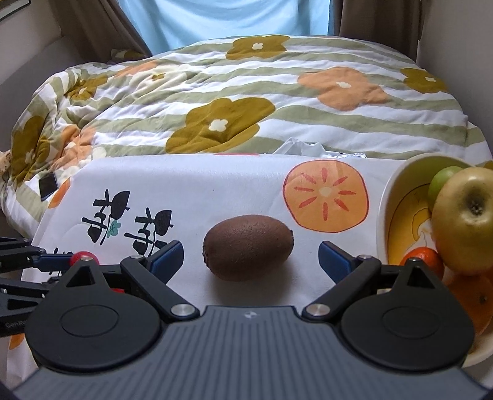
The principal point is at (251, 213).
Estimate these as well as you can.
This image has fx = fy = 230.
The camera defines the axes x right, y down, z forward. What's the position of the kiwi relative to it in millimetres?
(-4, 40, 155)
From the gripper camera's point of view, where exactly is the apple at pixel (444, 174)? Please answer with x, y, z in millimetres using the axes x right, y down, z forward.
(173, -14, 149)
